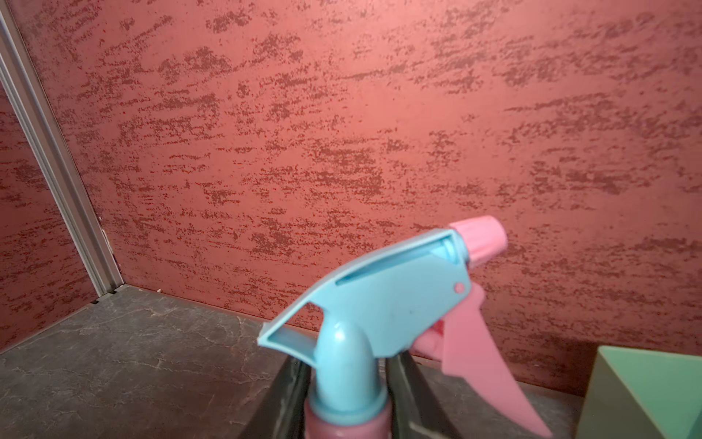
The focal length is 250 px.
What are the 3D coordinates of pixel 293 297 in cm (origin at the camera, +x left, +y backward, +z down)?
(7.5, -34.9, 10.9)

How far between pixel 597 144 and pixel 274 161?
28.7 cm

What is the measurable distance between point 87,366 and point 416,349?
0.43 metres

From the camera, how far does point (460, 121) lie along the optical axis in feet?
0.67

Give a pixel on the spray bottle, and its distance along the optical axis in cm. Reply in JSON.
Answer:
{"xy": [383, 300], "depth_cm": 7.5}

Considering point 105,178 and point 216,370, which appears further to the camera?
point 105,178

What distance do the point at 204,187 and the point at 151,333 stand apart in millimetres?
207

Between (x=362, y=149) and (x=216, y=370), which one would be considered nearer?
(x=362, y=149)

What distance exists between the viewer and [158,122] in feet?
1.10

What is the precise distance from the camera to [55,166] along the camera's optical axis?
42.7cm

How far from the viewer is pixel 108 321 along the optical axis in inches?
14.97

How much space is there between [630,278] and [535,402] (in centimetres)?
12.6

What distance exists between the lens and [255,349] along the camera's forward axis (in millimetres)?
305

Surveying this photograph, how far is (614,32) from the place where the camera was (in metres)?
0.16

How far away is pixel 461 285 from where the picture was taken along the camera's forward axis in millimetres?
79

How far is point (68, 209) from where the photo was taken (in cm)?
44.6

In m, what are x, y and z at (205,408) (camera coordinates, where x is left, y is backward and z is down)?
(0.140, -0.244, 0.180)

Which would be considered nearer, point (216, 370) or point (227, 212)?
point (216, 370)
